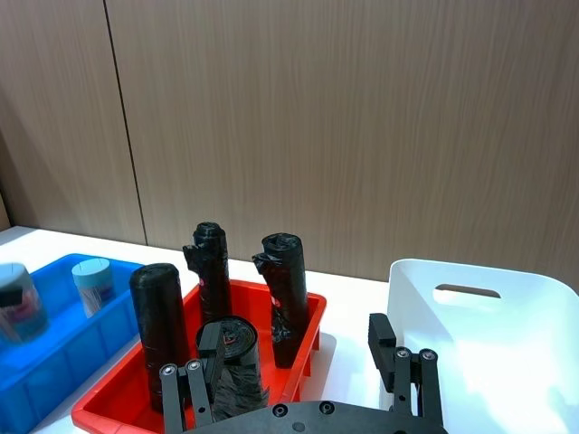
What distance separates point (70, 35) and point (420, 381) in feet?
2.522

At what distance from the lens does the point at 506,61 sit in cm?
46.2

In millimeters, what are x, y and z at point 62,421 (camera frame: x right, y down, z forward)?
(-235, 214, 368)

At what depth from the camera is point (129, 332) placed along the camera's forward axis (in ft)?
1.582

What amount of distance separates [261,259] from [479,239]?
14.36 inches

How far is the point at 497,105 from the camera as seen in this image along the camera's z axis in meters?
0.482

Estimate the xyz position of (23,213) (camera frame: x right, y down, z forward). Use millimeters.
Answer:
(-625, -8, 836)

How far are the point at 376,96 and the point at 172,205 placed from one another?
433mm

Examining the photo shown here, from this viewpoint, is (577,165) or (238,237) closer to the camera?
(577,165)

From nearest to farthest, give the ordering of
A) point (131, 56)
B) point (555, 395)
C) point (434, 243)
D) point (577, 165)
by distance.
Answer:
point (555, 395) < point (577, 165) < point (434, 243) < point (131, 56)

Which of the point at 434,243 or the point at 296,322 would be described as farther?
the point at 434,243

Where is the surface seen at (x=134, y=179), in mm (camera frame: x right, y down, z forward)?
(-307, -76, 710)

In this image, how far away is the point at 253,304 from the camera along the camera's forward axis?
491mm

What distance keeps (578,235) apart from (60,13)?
91.1 centimetres

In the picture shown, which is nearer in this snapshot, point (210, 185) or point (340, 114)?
point (340, 114)

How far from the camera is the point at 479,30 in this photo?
0.458m

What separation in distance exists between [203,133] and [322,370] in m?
0.433

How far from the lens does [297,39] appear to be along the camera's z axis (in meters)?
0.529

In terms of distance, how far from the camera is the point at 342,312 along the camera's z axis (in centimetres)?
54.8

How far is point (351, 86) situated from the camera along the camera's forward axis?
53.0cm

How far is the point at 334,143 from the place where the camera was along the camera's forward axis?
1.862 feet

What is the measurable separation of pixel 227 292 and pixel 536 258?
46.3 centimetres

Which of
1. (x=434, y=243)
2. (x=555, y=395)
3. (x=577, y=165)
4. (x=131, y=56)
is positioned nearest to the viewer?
(x=555, y=395)
